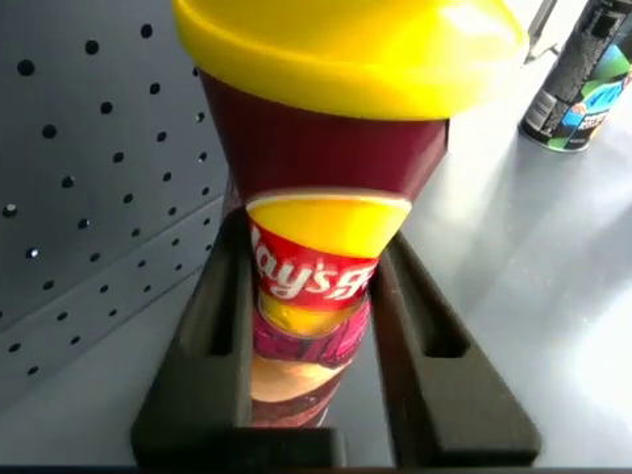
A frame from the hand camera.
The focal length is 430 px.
closer one (the surface at (616, 454), the surface at (473, 248)) = the surface at (616, 454)
3D dist the surface at (90, 383) to the surface at (26, 441) = 3.6 centimetres
distance camera to the surface at (63, 332) = 21.5 centimetres
the surface at (515, 103) range from camera = 46.4 centimetres
